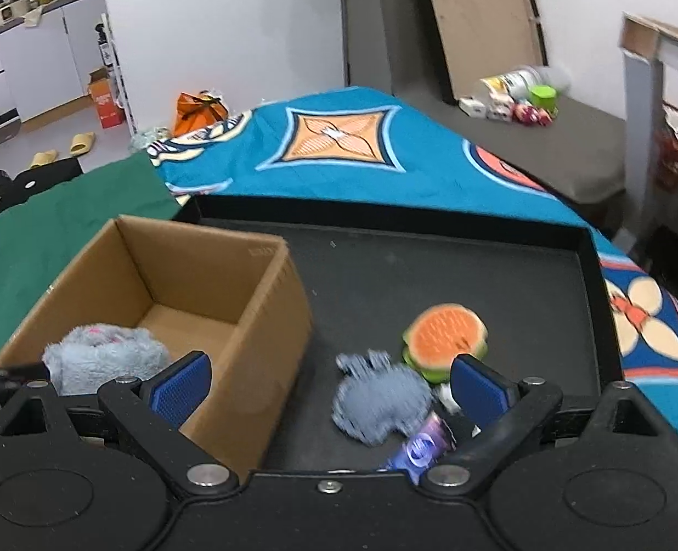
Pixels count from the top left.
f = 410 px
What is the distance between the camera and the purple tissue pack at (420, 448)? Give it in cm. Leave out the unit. 23.0
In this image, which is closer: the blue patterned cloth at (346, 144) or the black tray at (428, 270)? black tray
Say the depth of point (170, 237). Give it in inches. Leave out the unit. 10.9
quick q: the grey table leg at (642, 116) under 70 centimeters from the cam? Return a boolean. True
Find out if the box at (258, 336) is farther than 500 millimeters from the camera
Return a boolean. False
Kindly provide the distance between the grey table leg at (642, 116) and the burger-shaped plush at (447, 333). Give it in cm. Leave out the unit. 37.0
